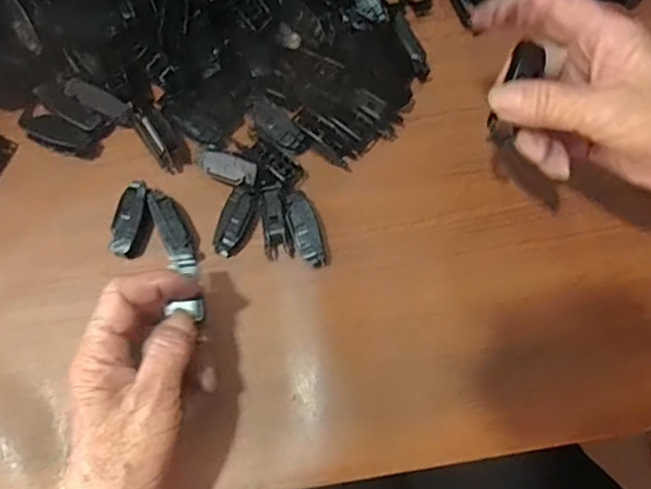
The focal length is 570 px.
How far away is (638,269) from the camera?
39.5cm

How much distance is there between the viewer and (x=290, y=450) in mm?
336

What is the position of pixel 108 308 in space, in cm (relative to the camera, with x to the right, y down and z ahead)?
(-10.6, 3.1, 27.0)

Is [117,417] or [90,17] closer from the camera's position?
[117,417]

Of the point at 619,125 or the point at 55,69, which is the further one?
the point at 55,69

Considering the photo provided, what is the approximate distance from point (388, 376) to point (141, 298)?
16.4cm

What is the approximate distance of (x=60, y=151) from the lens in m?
0.375

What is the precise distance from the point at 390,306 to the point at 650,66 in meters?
0.186

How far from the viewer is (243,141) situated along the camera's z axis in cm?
38.7

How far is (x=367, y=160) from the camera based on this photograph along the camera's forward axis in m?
0.401

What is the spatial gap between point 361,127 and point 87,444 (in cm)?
25.7

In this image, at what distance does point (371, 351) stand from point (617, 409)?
0.524 feet

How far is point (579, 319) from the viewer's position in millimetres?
390

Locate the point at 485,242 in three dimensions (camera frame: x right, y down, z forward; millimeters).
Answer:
(107, 0, 398)

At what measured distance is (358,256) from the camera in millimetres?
378

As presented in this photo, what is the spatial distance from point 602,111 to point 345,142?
15.3 cm

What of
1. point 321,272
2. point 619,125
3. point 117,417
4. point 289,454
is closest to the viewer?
point 117,417

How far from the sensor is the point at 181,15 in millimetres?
366

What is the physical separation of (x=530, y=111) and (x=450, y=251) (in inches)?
4.42

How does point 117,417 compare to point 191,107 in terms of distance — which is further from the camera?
point 191,107

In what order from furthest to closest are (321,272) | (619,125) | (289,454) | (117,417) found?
(321,272) → (289,454) → (619,125) → (117,417)

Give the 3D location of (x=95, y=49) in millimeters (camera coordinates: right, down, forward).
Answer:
(-149, -126, 372)

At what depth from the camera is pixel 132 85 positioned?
365 mm
